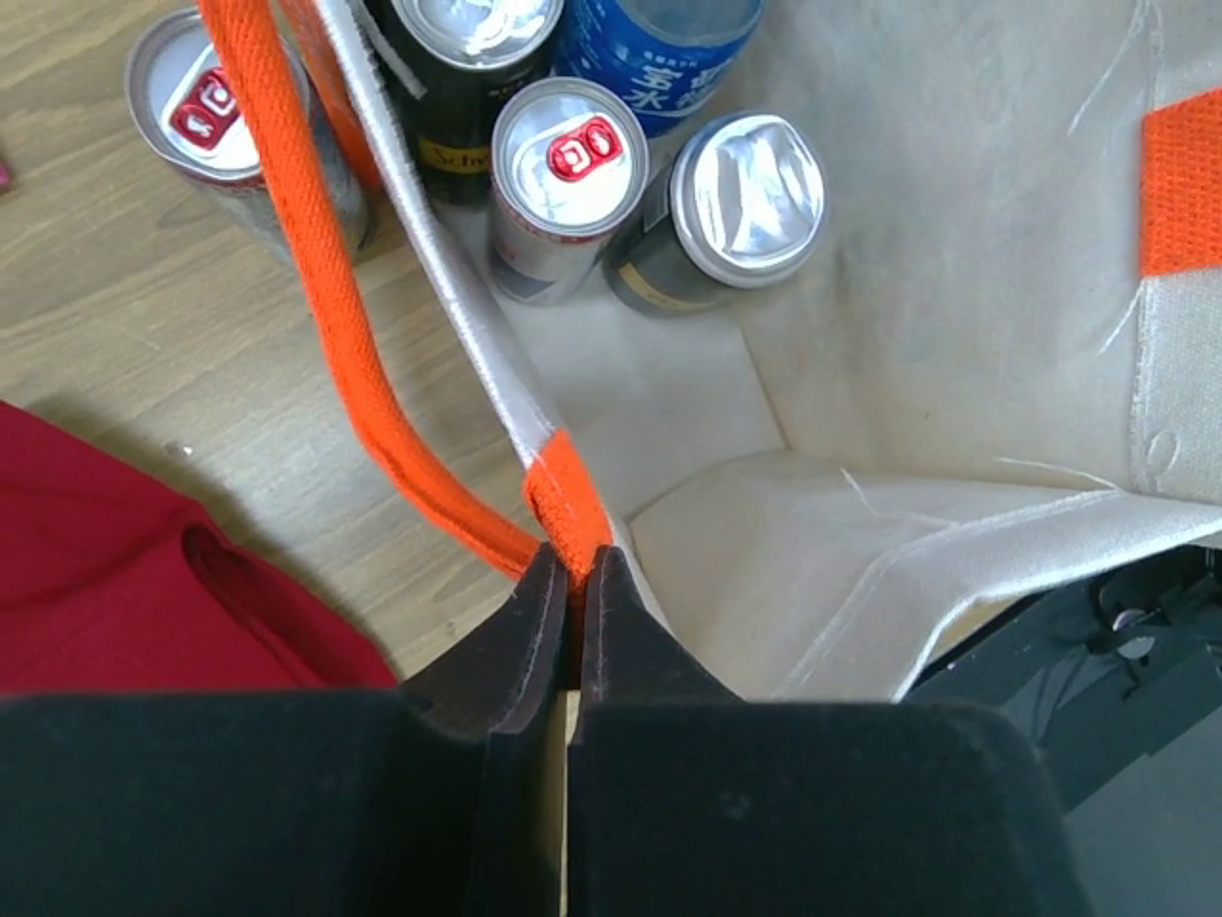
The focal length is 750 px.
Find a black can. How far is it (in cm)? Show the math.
Location: (728, 220)
Opposite edges: (664, 170), (776, 282)
Size in pixels = √((776 − 664)² + (282 − 170)²) = 158 px
Real size ≈ 5.3 cm
Distance = focal length × real size / size in pixels = 750 × 5.3 / 158 = 25.2 cm
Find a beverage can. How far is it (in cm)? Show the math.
Location: (569, 153)
Opposite edges: (494, 188), (643, 192)
Size in pixels = √((643 − 494)² + (192 − 188)²) = 149 px
Real size ≈ 4.9 cm
Distance = focal length × real size / size in pixels = 750 × 4.9 / 149 = 24.7 cm
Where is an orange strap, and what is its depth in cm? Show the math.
Location: (1180, 134)
Opposite edges: (1180, 104), (1180, 270)
Size in pixels = 270 − 104 = 166 px
Real size ≈ 3.7 cm
Distance = focal length × real size / size in pixels = 750 × 3.7 / 166 = 16.7 cm
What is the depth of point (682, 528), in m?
0.324
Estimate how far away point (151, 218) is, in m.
0.340
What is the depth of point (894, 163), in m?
0.259
